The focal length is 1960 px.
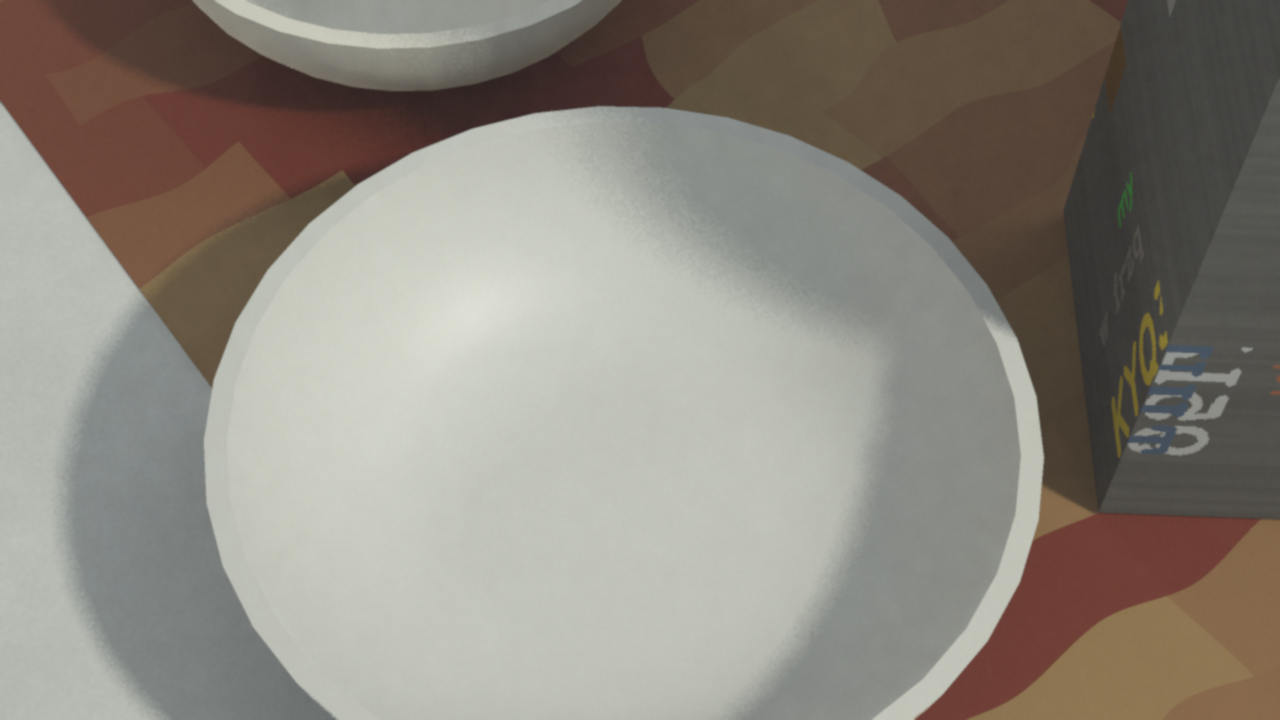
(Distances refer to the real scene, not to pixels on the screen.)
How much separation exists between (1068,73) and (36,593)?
0.624 ft

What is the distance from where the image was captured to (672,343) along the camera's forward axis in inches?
11.79

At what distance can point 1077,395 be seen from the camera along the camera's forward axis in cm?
30.1

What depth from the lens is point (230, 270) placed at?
312 millimetres

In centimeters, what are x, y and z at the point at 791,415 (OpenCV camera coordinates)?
(2.3, 0.8, 29.3)

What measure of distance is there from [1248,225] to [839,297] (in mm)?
74

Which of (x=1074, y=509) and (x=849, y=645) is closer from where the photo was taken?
(x=849, y=645)

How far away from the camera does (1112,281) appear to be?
0.28 meters

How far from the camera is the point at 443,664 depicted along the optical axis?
0.875 ft

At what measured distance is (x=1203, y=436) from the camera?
0.27 meters

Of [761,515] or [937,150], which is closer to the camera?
[761,515]

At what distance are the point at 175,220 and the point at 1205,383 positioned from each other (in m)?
0.16

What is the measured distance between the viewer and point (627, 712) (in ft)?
0.87

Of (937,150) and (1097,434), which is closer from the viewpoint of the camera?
(1097,434)

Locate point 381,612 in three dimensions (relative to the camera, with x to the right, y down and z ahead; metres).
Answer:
(-0.035, 0.035, 0.269)

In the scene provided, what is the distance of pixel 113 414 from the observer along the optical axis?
0.30 m

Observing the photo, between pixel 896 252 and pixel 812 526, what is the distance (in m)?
0.04

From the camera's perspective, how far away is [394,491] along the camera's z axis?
28.3 cm

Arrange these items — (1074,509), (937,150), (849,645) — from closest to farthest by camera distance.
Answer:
(849,645) → (1074,509) → (937,150)

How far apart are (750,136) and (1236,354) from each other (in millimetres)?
78

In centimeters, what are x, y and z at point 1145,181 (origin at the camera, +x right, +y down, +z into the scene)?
(6.9, -2.4, 26.8)

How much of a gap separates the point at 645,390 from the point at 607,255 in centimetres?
2.2

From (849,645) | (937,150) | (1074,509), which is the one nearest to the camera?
(849,645)
